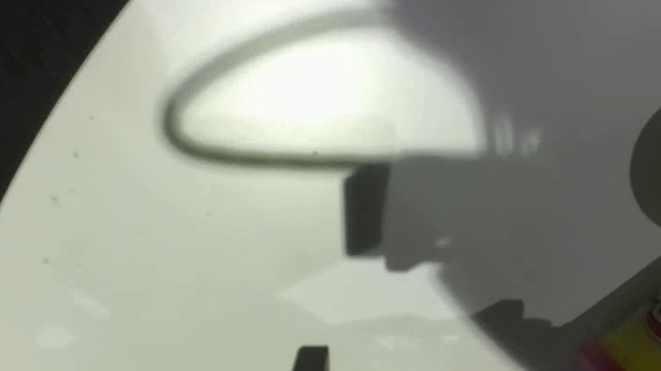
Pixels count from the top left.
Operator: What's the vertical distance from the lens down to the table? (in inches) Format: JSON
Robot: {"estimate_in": 8.5}
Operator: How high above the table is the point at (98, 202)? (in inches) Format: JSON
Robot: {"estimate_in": 0.0}
